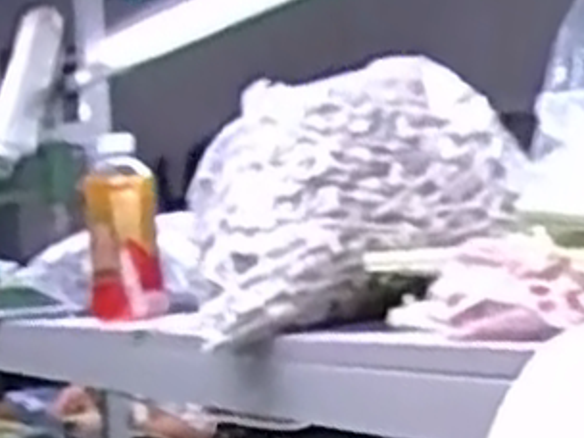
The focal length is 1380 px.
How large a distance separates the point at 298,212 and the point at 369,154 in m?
0.065

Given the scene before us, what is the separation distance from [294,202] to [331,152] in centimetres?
4.6

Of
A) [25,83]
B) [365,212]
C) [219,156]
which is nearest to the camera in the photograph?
[365,212]

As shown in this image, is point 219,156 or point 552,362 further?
point 219,156

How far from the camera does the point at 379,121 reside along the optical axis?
3.280 ft

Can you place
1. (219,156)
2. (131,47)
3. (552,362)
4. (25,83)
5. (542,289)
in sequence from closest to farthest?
1. (552,362)
2. (542,289)
3. (219,156)
4. (25,83)
5. (131,47)

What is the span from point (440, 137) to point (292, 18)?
76.3 centimetres

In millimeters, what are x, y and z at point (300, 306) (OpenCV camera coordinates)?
(6, 60, 953)

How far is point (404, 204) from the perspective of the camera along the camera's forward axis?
976 millimetres

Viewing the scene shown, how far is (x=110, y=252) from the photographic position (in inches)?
50.91

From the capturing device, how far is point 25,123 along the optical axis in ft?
5.785

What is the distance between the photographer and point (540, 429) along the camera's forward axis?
669 millimetres

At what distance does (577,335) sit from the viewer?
2.267ft

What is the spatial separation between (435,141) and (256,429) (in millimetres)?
1778

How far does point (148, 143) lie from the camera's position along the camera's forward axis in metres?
2.251

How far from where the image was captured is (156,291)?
132.2 centimetres

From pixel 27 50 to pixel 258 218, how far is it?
890 millimetres

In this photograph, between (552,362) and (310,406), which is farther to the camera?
(310,406)

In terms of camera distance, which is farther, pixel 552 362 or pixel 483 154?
pixel 483 154

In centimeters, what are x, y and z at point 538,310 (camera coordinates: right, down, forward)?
(12.7, 4.7, 73.3)

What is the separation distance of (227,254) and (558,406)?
1.156 feet

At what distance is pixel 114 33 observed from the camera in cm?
235.7

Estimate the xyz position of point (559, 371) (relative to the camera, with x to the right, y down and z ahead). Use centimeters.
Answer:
(12.8, 7.3, 68.0)
